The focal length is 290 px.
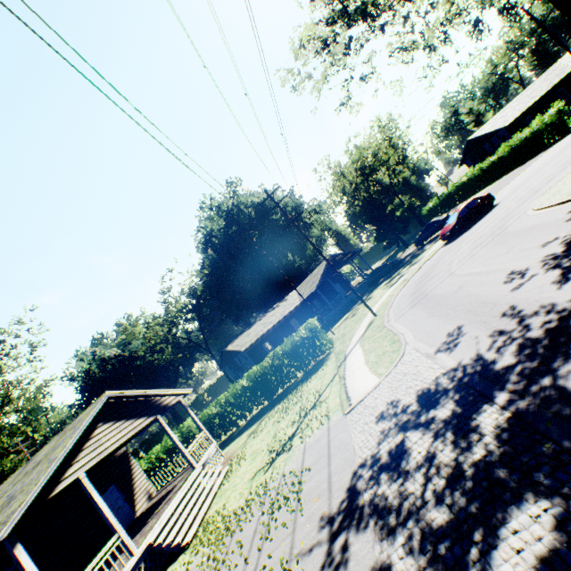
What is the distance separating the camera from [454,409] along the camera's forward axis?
618 centimetres

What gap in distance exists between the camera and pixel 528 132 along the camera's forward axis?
29.6 meters

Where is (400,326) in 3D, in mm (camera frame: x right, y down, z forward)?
(5716, 2024, 14234)

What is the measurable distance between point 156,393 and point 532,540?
52.9ft

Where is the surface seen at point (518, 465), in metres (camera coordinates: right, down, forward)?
(3.42, 2.64, 4.19)

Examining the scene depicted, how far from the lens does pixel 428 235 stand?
33.2m

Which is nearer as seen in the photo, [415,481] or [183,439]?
[415,481]

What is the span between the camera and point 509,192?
2300cm

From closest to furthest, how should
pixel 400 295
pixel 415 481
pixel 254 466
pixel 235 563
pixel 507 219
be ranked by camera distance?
1. pixel 415 481
2. pixel 235 563
3. pixel 254 466
4. pixel 507 219
5. pixel 400 295

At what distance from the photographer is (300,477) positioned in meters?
8.66

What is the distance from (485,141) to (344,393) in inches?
1786

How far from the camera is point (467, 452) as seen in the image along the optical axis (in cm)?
499

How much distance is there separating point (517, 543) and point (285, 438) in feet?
32.8

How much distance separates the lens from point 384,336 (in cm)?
1424

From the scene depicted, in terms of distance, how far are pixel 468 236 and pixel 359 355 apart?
12.7m

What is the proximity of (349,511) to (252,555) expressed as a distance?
312 cm

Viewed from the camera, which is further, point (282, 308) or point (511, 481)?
point (282, 308)

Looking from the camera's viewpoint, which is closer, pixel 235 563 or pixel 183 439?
pixel 235 563

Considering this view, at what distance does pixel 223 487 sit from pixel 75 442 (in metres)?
6.39

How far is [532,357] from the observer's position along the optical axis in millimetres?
5883

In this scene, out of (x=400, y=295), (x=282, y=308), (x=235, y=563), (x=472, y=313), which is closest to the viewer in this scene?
(x=235, y=563)

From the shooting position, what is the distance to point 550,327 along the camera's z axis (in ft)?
20.4

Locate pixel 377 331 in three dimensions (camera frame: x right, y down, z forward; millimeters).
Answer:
(5157, 2566, 15945)
